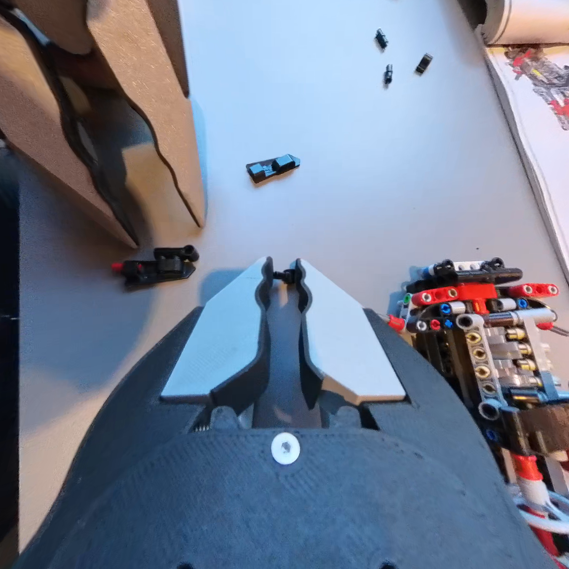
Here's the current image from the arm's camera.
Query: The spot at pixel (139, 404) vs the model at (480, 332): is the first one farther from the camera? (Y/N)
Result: N
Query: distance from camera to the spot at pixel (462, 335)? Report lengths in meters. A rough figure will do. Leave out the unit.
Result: 0.13
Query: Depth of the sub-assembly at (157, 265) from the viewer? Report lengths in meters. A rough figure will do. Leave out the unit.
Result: 0.14
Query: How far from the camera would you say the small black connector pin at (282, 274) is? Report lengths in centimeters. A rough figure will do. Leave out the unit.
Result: 15
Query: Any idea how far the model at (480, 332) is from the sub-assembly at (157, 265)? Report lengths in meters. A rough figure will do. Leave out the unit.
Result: 0.18
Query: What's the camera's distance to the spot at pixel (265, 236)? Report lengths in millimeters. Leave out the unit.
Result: 158
